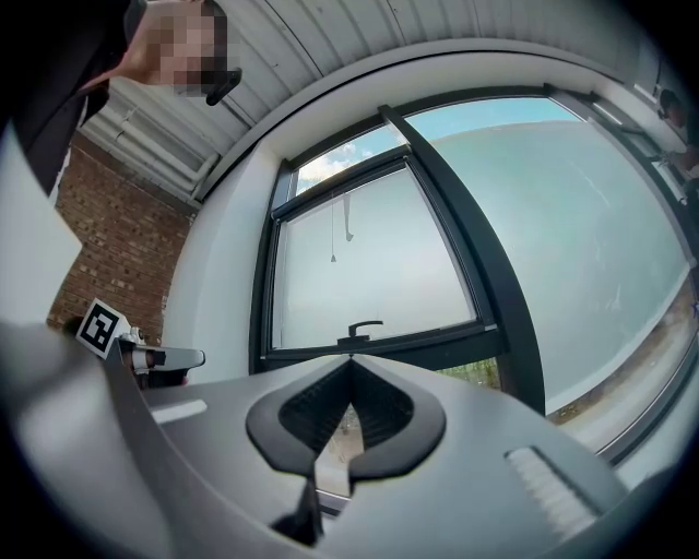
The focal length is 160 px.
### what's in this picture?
A fisheye view past a gripper's dark jaws towards large dark-framed windows, with a brick wall and a person with a pixelated face on the left.

### Along the viewing direction, how far away is the handle at (352, 330)?
approx. 53.7 centimeters

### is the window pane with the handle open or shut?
It looks shut.

### Give me the depth of the point at (375, 292).
approx. 57.6 centimeters

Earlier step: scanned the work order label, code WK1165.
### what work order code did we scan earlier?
The work order code scanned was WK1165.

